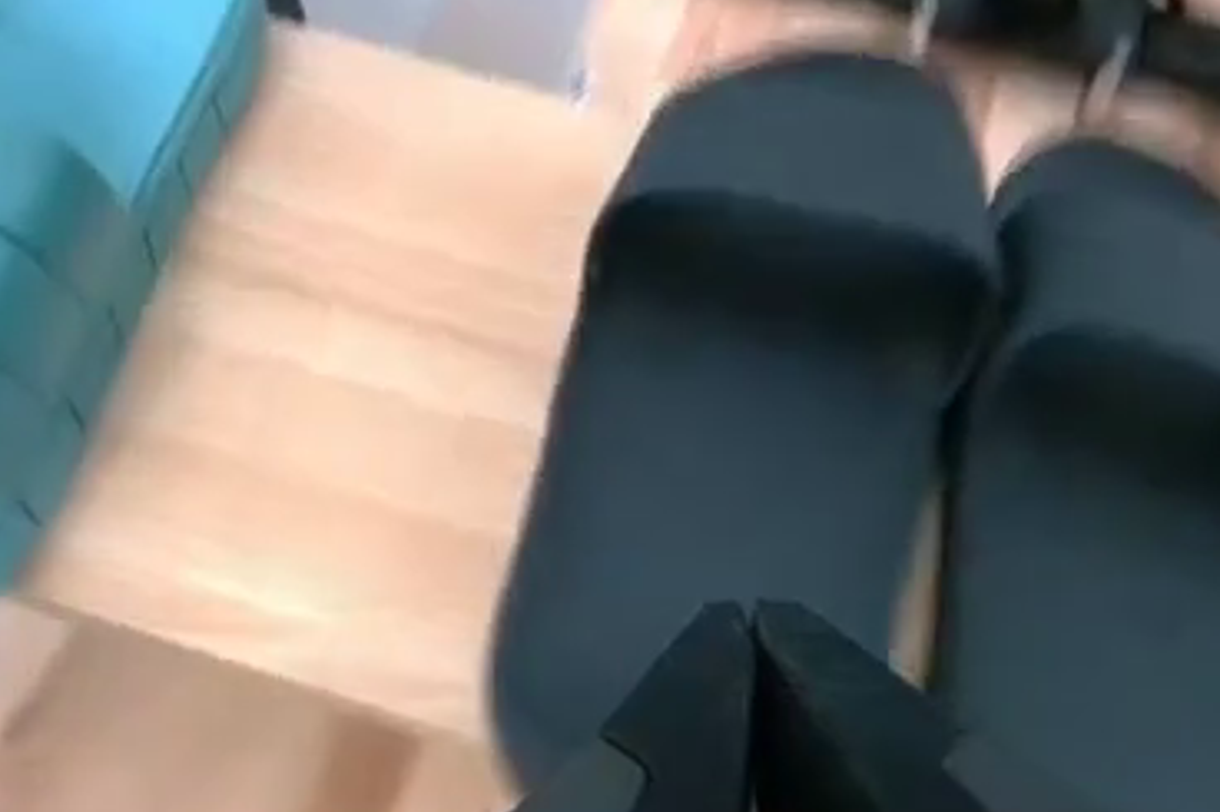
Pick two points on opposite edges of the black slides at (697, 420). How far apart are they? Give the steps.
True size: about 8.7 cm
Opposite edges: (558, 386), (938, 479)
Apparent size = sqrt((938 - 558)^2 + (479 - 386)^2) = 391 px
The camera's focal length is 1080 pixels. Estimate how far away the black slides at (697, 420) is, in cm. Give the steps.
Depth = focal length * true size / apparent size = 1080 * 8.7 / 391 = 24.0 cm
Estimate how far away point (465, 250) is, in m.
0.293
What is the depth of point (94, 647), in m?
0.376
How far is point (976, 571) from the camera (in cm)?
22.7
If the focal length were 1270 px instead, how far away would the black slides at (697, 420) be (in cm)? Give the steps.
Depth = focal length * true size / apparent size = 1270 * 8.7 / 391 = 28.3 cm
